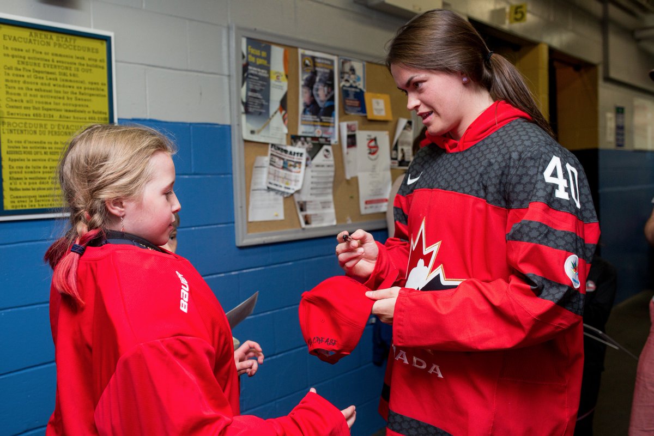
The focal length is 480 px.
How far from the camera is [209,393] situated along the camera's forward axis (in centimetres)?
75

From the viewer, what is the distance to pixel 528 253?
0.96m

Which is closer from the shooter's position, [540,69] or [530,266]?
[530,266]

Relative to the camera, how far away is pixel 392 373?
1.29 meters

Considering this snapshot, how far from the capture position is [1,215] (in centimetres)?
146

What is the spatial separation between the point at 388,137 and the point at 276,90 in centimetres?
81

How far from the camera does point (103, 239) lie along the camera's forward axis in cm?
84

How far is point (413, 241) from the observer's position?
1.26 metres

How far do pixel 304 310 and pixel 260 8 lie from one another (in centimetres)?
147

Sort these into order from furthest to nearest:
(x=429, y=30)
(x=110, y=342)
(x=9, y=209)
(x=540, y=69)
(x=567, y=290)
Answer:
1. (x=540, y=69)
2. (x=9, y=209)
3. (x=429, y=30)
4. (x=567, y=290)
5. (x=110, y=342)

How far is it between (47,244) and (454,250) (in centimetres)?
128

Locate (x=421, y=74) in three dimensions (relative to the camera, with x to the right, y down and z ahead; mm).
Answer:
(233, -355, 1183)

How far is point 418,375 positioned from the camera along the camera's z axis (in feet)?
3.87

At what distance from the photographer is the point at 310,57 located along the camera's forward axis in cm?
227

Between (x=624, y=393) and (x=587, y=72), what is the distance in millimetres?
3224

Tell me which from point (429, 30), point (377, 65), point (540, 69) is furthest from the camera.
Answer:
point (540, 69)

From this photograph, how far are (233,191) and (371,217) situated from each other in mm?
885

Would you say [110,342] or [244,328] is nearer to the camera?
[110,342]

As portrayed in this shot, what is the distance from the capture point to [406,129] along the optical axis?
2.79 metres

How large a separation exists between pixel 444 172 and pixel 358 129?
137 centimetres

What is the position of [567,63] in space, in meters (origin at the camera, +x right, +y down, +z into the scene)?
(2.42, -1.56, 4.82)

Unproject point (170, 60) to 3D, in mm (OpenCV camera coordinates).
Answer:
(-593, -597, 1820)

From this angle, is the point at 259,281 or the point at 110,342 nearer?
the point at 110,342
